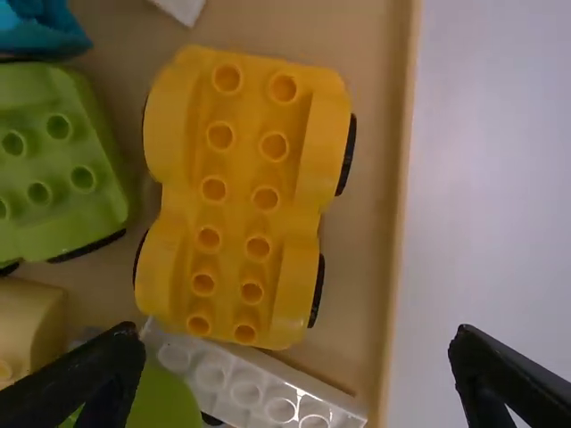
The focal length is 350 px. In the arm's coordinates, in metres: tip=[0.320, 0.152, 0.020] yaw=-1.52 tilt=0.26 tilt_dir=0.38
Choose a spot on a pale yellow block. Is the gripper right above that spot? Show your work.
Pale yellow block: pixel (32, 307)
Spot straight below the gripper: (298, 317)
Offset right in the image ≈ -0.106 m
Offset up in the image ≈ -0.009 m (measured in the arm's xy plane; from this camera angle, the point appears above the landing spot)
Image right, in the arm's axes = (cos(yaw), sin(yaw)) = (cos(-1.52), sin(-1.52)) = (0.051, -0.999)
Image up, in the arm's axes = (-sin(yaw), cos(yaw)) = (0.999, 0.051)
Move = offset right × image right + offset up × image up = -0.106 × (0.051, -0.999) + (-0.009) × (0.999, 0.051) = (-0.014, 0.105) m
Target = tip + move = (0.320, 0.152) + (-0.014, 0.105) = (0.306, 0.257) m
Distance to move = √((-0.014)² + 0.105²) = 0.106 m
Lined up (within 0.02 m)? 0.106 ≥ 0.02, so no
